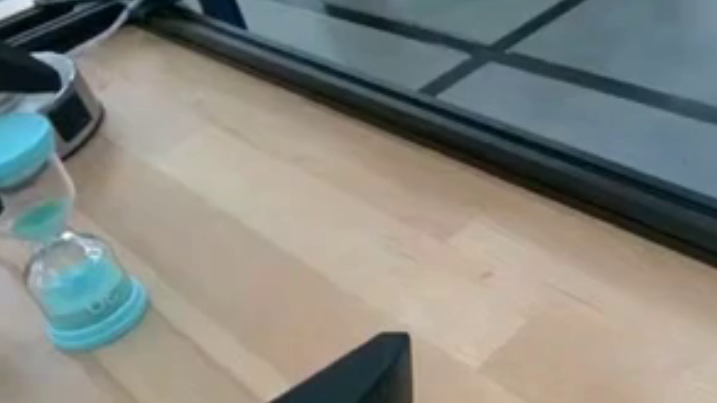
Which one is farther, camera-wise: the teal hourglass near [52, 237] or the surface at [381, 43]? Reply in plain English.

Between the teal hourglass near [52, 237] and the surface at [381, 43], the more distant from the lens is the surface at [381, 43].

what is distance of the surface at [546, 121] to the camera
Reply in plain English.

Seen from the camera, the surface at [546, 121] lies at a depth of 200.2 centimeters.

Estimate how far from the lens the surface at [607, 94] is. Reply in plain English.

The surface at [607, 94] appears at a camera distance of 203.8 centimeters.

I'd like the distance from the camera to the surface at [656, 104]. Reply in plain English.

Measured from the camera, the surface at [656, 104] is 194.7 centimeters away.

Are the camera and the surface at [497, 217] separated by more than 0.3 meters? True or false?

True

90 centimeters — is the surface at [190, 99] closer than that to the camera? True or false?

True

